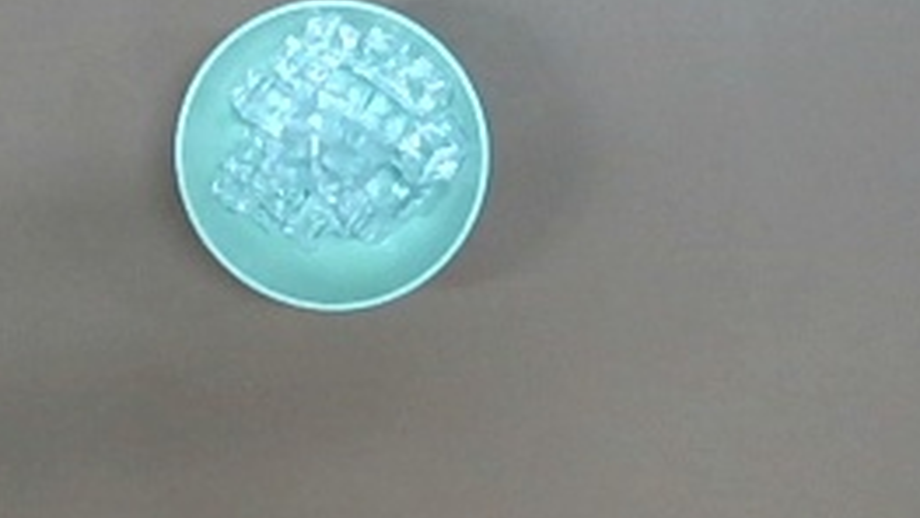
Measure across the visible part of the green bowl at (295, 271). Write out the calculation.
Actual size ≈ 13.5 cm
Edges: (176, 155), (487, 155)
Size in the image = 487 - 176 = 311 px
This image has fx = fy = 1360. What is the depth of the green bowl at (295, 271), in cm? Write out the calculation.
Distance from the camera = focal length · actual size / size in the image = 1360 · 13.5 / 311 = 59.0 cm
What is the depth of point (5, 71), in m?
0.631
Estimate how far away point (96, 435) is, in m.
0.657
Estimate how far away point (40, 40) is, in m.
0.628
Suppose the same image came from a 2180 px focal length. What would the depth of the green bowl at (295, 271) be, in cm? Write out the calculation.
Distance from the camera = focal length · actual size / size in the image = 2180 · 13.5 / 311 = 94.6 cm
